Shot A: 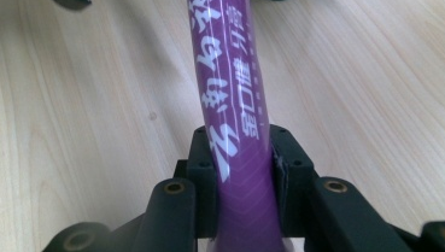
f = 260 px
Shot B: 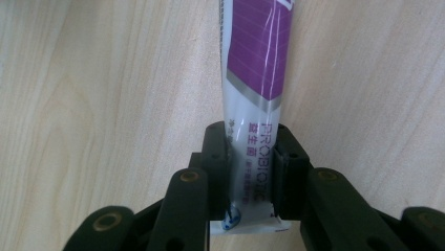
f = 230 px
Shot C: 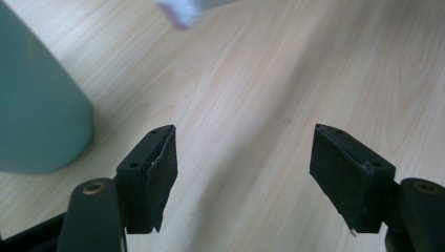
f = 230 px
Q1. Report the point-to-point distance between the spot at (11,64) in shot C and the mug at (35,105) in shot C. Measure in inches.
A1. They're about 0.9 in apart.

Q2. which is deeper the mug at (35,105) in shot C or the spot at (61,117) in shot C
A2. Farther: the spot at (61,117) in shot C

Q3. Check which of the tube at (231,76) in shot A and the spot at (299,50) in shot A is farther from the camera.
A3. The spot at (299,50) in shot A, by depth.

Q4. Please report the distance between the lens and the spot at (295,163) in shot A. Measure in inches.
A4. It's roughly 3.1 in from the lens.

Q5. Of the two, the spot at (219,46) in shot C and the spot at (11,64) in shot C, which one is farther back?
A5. It would be the spot at (219,46) in shot C.

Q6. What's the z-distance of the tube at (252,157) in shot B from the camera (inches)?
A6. I'd estimate 3.2 in.

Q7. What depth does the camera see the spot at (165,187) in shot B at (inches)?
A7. 5.0 in or so.

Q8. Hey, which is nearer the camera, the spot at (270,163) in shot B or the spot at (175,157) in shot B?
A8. Closer: the spot at (270,163) in shot B

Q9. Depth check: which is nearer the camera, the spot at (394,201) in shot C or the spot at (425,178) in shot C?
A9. I'd say the spot at (394,201) in shot C.

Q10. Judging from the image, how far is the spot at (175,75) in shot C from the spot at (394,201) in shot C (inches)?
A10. About 6.9 in, straight-line.

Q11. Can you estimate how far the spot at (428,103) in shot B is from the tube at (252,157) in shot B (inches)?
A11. About 3.4 in, straight-line.

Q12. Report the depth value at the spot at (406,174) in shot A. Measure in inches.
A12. About 7.5 in from the camera.

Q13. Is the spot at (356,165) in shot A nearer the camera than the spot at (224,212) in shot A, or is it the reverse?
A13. The closer one is the spot at (224,212) in shot A.

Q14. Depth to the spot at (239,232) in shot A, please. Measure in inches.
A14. The spot at (239,232) in shot A sits about 3.1 in away.

